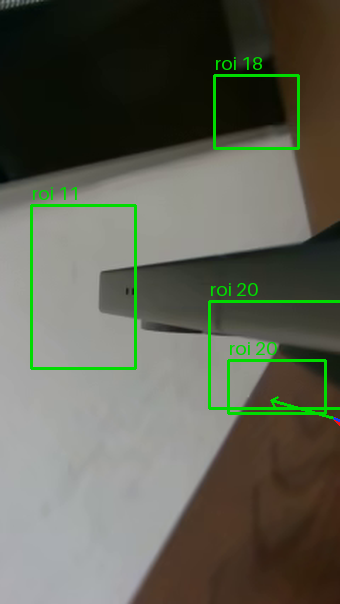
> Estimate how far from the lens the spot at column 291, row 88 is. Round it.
42 inches
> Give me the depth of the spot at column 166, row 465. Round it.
19 inches
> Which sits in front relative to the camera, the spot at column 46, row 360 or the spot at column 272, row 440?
The spot at column 46, row 360
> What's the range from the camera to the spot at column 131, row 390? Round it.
18 inches
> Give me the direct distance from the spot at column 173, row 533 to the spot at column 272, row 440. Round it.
7 inches
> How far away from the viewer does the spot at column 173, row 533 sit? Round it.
19 inches
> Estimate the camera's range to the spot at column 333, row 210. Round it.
45 inches
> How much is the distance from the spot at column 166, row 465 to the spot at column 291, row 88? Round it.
37 inches
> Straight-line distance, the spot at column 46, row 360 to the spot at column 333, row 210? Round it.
38 inches
